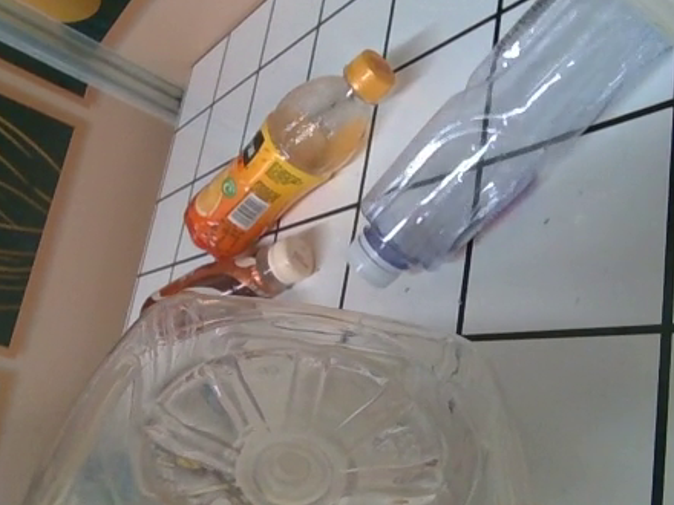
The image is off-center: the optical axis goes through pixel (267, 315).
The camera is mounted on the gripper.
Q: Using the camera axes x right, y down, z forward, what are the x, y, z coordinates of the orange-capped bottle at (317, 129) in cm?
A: 3.4, -12.8, 41.5
